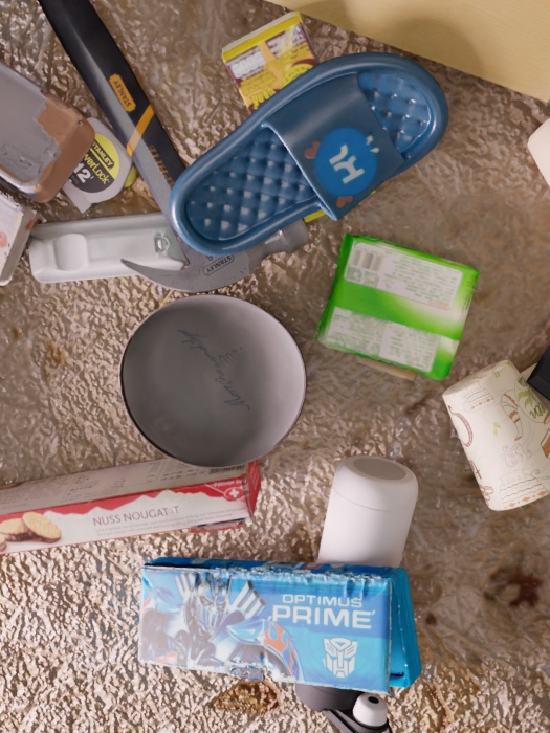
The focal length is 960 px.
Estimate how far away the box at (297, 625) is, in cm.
78.5
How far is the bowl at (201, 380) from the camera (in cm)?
78.8
